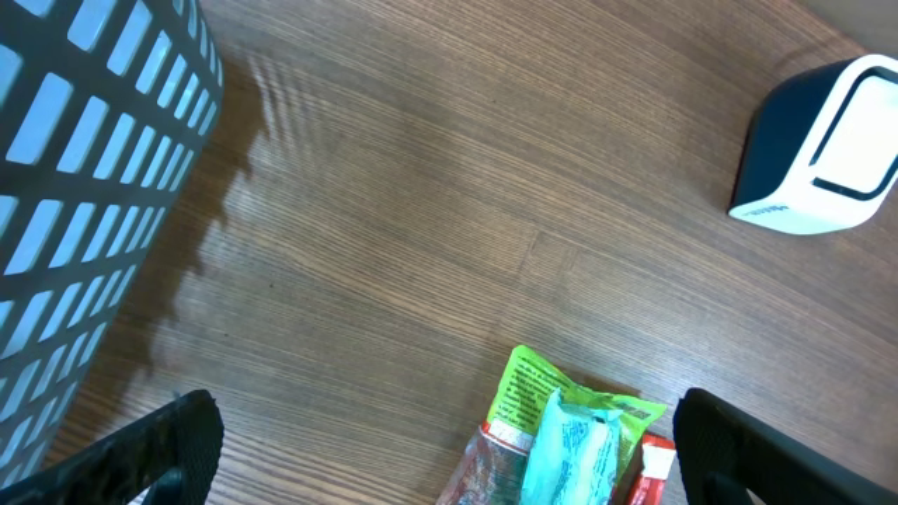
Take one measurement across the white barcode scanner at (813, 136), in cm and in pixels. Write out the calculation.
Actual size ≈ 12.5 cm
Edge pixels: (813, 70), (813, 233)
Size in pixels = 233 − 70 = 163 px
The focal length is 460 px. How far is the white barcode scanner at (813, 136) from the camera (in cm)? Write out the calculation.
Distance from the camera = focal length × actual size / size in pixels = 460 × 12.5 / 163 = 35.3 cm
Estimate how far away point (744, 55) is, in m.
0.39
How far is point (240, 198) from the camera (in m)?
0.31
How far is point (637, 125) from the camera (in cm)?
37.0
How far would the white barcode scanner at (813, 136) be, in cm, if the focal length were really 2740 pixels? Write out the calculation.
Distance from the camera = focal length × actual size / size in pixels = 2740 × 12.5 / 163 = 210.1 cm
